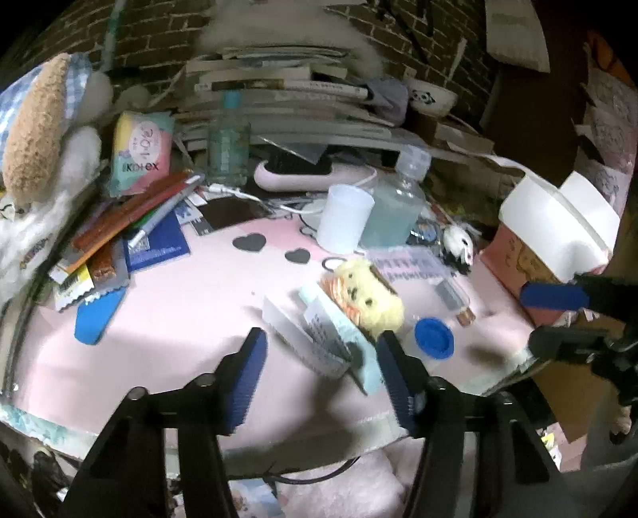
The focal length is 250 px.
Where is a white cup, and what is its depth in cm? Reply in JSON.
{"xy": [345, 222], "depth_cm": 19.3}
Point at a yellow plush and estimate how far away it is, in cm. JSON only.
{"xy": [368, 297], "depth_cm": 14.9}
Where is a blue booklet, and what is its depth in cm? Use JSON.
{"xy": [156, 243], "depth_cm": 16.9}
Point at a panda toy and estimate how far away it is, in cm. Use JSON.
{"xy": [458, 247], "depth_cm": 23.7}
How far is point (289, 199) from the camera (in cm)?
26.2
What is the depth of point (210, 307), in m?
0.145
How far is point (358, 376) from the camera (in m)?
0.131
